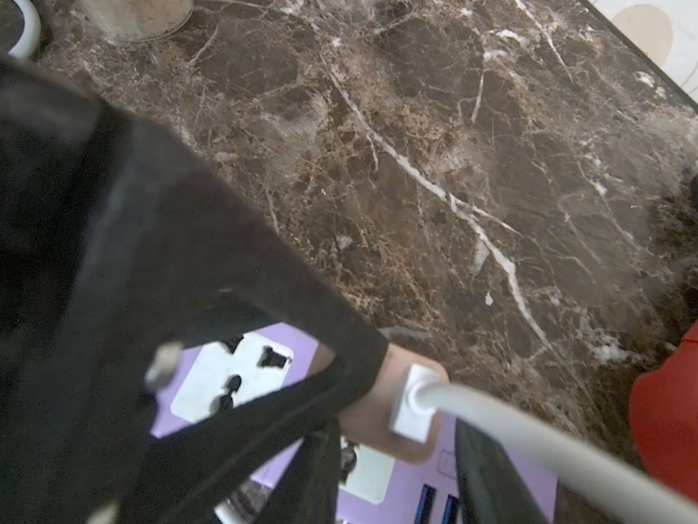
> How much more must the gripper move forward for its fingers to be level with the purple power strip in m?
0.008 m.
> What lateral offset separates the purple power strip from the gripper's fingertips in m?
Left by 0.005 m.
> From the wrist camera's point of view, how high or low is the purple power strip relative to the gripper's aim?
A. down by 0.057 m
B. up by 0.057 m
A
